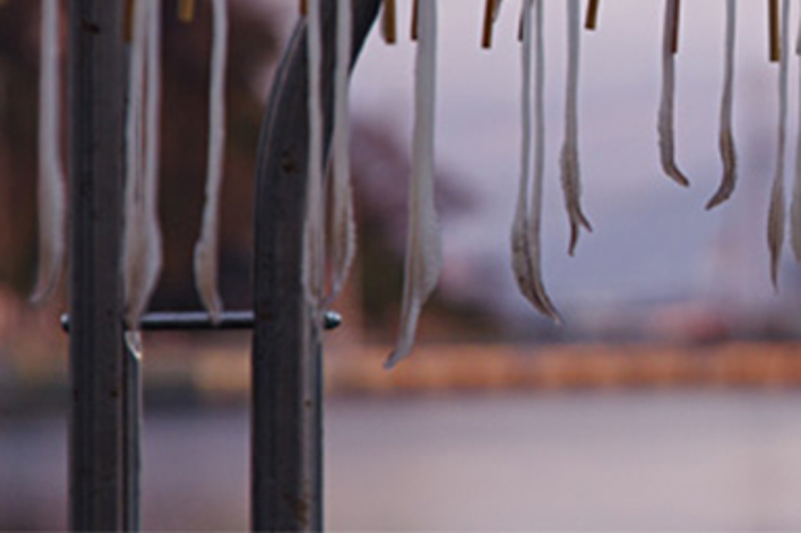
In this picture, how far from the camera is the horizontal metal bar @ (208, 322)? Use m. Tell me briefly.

Close to 2.14 metres.

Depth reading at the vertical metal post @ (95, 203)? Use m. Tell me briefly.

Around 2.26 metres.

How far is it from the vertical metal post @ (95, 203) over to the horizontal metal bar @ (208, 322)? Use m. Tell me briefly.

About 0.14 metres apart.

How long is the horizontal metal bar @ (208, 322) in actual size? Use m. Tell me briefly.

Estimated 0.13 metres.

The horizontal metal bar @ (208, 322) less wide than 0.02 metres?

yes

